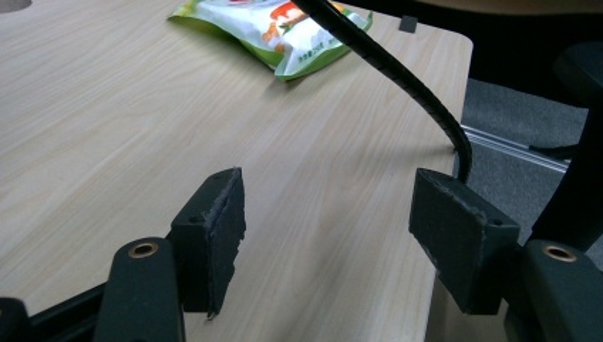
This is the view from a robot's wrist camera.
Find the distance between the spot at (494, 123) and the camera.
Estimated at 51.8 inches.
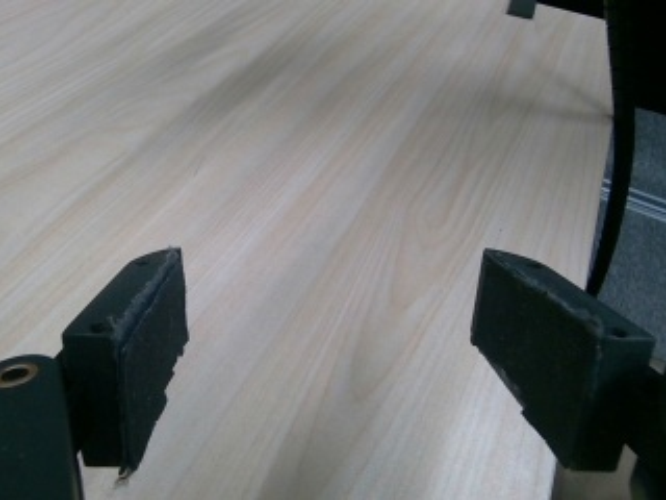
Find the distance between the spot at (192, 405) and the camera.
Estimated at 6.1 inches.
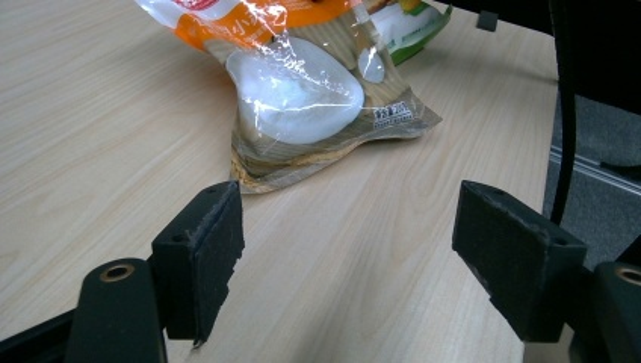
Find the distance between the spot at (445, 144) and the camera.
Estimated at 9.4 inches.
